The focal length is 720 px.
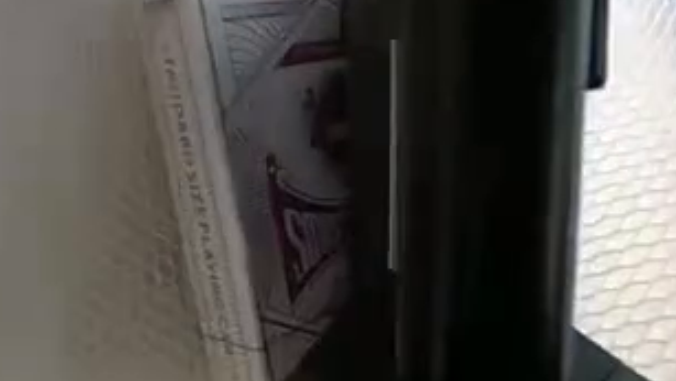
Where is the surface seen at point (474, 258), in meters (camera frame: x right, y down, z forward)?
(0.011, 0.005, 0.054)

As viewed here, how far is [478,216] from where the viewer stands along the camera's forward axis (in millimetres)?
53

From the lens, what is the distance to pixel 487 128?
0.05 m

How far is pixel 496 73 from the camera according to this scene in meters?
0.05

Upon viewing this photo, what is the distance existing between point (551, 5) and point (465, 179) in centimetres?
1.4

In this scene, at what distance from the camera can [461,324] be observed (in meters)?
0.06

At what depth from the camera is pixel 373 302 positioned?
93 millimetres

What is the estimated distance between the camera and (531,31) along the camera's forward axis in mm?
51

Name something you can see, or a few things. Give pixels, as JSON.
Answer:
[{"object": "small printed box", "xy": [263, 170]}]

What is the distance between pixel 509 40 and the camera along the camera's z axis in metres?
0.05

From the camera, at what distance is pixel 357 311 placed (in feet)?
0.29

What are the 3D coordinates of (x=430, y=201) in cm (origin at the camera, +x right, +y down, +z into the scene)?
(0.7, 0.1, 5.5)
